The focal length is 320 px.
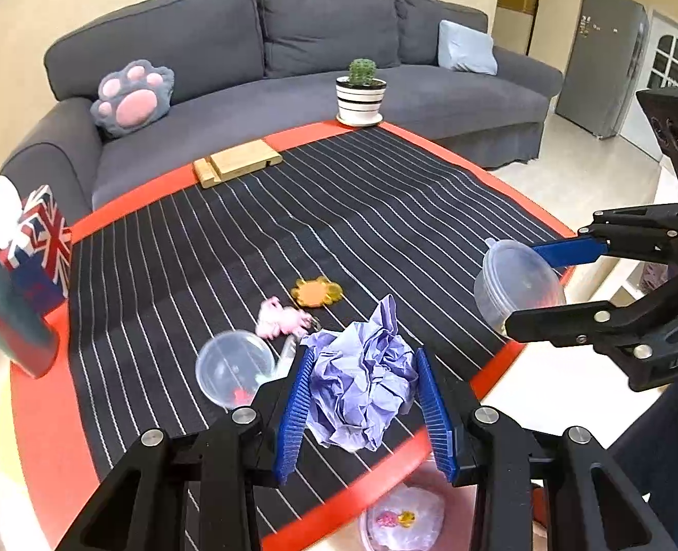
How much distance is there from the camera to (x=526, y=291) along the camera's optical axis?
150mm

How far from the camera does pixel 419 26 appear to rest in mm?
1112

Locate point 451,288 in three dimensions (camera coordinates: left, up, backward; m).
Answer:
(-0.109, -0.013, -0.295)

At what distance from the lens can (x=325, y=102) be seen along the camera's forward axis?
77.2 centimetres

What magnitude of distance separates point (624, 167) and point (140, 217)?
324.3 cm

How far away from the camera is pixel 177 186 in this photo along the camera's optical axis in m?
0.427

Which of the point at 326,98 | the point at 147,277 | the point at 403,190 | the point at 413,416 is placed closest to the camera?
the point at 413,416

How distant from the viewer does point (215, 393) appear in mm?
201

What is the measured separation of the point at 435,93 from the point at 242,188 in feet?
2.707

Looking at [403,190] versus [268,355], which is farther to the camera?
[403,190]

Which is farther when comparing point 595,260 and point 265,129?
point 265,129

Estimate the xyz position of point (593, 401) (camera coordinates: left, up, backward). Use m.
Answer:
(-0.708, -0.358, -0.621)

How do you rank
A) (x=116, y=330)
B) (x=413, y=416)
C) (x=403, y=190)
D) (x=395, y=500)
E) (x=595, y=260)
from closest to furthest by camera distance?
1. (x=595, y=260)
2. (x=413, y=416)
3. (x=116, y=330)
4. (x=403, y=190)
5. (x=395, y=500)

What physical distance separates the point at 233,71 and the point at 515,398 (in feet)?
4.520

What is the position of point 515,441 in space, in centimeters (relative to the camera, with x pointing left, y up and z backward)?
(-4.3, -4.1, -6.1)

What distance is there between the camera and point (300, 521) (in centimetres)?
16.1

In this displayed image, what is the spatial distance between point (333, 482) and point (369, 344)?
0.135 metres

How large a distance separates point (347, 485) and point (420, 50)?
164.3 cm

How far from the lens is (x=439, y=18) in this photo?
1.109 meters

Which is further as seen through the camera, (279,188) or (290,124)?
(290,124)

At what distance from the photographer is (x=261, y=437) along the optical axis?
0.241 feet

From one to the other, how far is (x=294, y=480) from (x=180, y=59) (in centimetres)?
114.6

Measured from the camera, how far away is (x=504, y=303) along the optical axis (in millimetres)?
138
